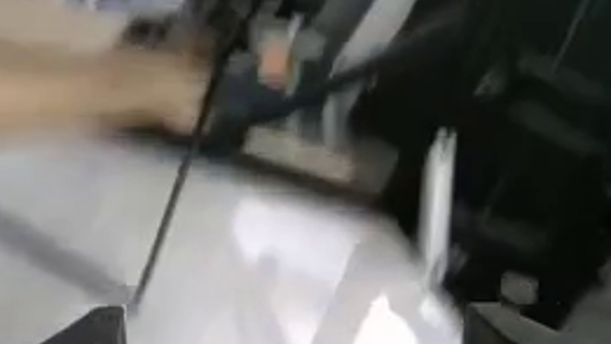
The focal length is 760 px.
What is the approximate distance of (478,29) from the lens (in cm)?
77.6

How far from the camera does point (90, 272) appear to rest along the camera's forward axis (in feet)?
1.524

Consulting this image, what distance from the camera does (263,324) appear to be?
499 mm

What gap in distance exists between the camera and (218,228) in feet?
2.068

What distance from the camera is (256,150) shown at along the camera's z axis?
0.836 meters

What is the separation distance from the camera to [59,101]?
0.283 metres

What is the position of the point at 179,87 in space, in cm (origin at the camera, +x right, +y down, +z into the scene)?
(-6.4, -4.2, 37.5)

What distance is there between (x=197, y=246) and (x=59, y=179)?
0.405ft

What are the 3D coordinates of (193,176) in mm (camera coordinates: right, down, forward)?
(-110, 5, 726)

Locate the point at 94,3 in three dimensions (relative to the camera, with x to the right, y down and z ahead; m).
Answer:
(-0.088, -0.070, 0.310)

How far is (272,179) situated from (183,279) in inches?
12.75

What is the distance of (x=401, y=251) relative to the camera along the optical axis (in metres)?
0.777

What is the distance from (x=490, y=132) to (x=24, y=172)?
18.80 inches

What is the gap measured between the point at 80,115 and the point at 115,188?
12.76 inches

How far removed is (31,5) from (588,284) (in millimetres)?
770

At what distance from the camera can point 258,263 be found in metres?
0.594

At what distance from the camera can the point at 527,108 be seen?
804 mm
